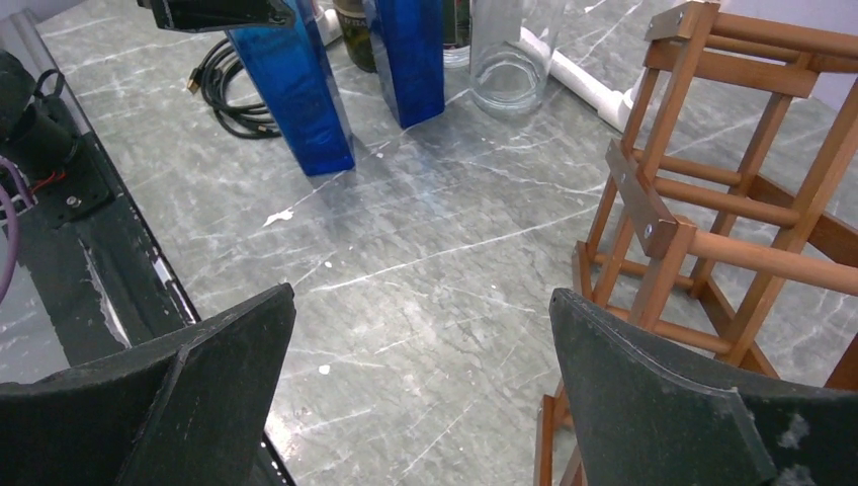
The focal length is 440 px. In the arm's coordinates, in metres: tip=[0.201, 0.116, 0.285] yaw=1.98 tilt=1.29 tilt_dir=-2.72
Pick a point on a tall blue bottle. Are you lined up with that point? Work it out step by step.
Tall blue bottle: at (281, 53)
Spot straight below the gripper: (449, 385)
Gap right in the image: about -0.128 m
Gap up in the image: about 0.241 m
Image right, in the arm's axes = (cos(yaw), sin(yaw)) = (cos(1.98), sin(1.98)) = (-0.398, 0.917)
Image up, in the arm's axes = (-sin(yaw), cos(yaw)) = (-0.917, -0.398)
Move = gap right * image right + gap up * image up = -0.128 * (-0.398, 0.917) + 0.241 * (-0.917, -0.398) = (-0.170, -0.213) m
Target = tip + move = (0.201, 0.116) + (-0.170, -0.213) = (0.031, -0.097) m
Length of the move = sqrt((-0.170)^2 + (-0.213)^2) = 0.273 m
Lined up (within 0.02 m)? 0.273 >= 0.02, so no
